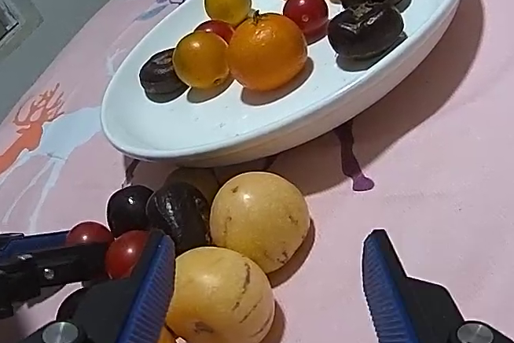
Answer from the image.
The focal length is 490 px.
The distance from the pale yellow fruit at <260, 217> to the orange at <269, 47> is eleven centimetres.
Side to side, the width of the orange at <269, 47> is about four centimetres.
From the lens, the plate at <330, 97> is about twenty centimetres away.
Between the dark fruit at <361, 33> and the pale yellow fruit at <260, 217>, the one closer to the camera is the pale yellow fruit.
